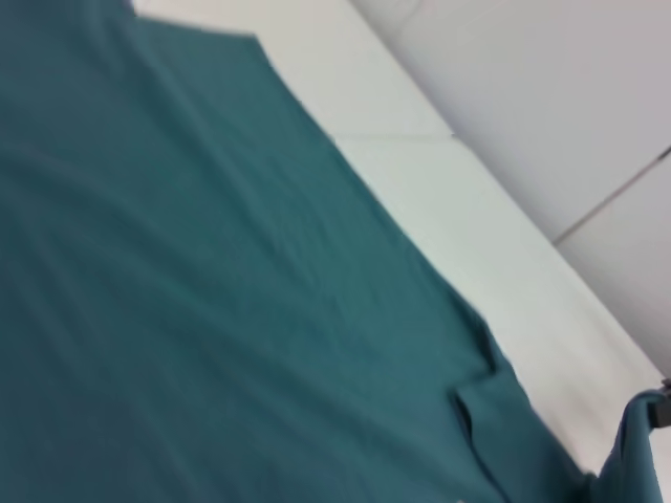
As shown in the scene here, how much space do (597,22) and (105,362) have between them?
74.7cm

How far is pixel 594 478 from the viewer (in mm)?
504

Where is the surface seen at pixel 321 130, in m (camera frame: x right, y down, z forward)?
(-0.007, -0.124, 0.628)

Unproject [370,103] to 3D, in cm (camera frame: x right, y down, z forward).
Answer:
(5.0, -18.5, 77.2)

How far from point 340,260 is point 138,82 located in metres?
0.201

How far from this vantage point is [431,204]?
2.273 ft

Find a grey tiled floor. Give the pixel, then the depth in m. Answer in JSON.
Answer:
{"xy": [545, 94], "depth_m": 0.858}

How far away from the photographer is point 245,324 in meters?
0.380

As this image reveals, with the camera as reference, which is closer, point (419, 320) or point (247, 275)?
point (247, 275)

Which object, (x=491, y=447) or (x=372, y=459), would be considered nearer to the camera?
(x=372, y=459)

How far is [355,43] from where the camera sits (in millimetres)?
880

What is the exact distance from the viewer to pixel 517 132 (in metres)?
0.889

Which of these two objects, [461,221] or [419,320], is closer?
[419,320]

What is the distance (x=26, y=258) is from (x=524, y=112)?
28.44 inches

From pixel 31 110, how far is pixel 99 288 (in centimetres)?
13.3

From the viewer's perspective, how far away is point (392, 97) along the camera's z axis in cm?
83.4

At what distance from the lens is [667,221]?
0.800m

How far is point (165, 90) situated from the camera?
48.8cm
